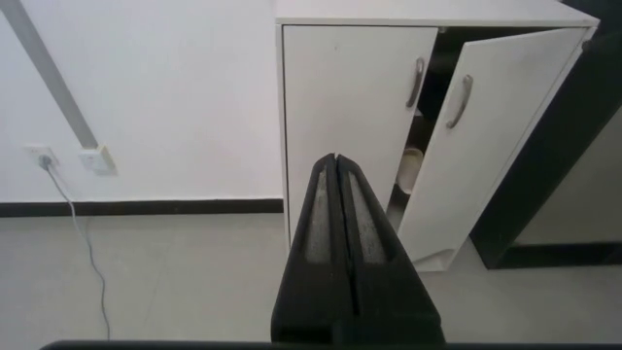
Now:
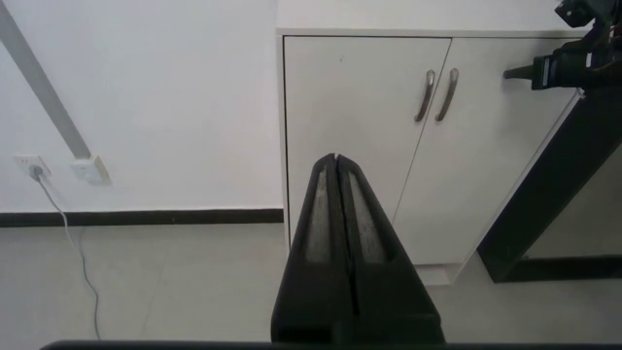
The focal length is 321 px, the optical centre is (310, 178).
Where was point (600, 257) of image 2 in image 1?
[589, 244]
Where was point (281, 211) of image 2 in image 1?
[281, 201]
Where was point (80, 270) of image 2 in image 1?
[87, 258]
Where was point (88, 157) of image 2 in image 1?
[96, 146]
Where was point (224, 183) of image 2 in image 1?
[225, 173]
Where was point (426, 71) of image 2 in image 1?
[415, 59]
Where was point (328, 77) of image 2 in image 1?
[324, 64]
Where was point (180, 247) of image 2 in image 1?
[183, 236]
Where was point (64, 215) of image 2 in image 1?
[72, 204]
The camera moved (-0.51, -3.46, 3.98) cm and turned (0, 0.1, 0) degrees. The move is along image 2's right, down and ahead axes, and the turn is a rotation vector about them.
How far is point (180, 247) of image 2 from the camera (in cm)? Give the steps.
Match in image 1: (183, 236)
Lens distortion: small
Without the rotation = (183, 236) rotated by (0, -0.1, 0) degrees = (182, 236)
Disparity in y = 236 − 247 = -11 px
Pixels from centre = 236 − 178 = 58 px
Depth = (focal length × move down − pixels from centre × move ahead) ÷ disparity = (321 × (-3.46) − 58 × 3.98) ÷ (-11) = (-1110.66 − 230.84) ÷ (-11) = -1341.5 ÷ (-11) = 122.0 cm
